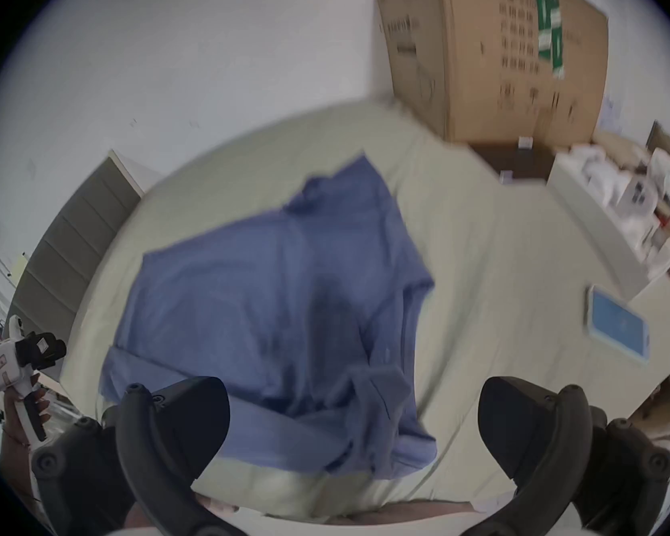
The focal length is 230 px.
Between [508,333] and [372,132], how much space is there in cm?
55.0

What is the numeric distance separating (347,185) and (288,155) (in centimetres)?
28.7

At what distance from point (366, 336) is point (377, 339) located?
1.3 cm

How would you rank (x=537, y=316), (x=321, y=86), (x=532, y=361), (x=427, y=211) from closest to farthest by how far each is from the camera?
(x=532, y=361) → (x=537, y=316) → (x=427, y=211) → (x=321, y=86)

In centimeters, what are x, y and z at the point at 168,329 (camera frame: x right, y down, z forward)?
(-28.8, 10.2, 31.6)

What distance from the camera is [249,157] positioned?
0.634 metres

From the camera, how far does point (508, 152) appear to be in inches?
14.85

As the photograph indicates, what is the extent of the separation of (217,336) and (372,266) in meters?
0.232

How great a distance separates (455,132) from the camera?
0.406m

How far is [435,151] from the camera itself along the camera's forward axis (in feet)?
1.375

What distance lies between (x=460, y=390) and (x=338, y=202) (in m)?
0.310

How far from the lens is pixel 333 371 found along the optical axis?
216 millimetres

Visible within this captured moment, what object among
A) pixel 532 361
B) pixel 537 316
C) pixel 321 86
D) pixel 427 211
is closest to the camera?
pixel 532 361

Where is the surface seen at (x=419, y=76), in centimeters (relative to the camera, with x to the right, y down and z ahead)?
(21.9, -53.2, 45.4)

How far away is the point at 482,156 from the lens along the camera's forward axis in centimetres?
38.0

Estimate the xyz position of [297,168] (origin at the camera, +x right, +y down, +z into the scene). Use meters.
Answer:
(-0.089, -0.230, 0.491)

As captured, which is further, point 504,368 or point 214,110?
point 214,110

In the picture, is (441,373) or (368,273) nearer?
(441,373)

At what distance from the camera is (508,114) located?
1.107ft

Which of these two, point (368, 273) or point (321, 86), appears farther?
point (321, 86)

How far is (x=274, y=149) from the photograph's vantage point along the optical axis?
1.999 ft

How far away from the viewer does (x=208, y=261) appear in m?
0.373

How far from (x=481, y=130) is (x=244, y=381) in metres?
0.644
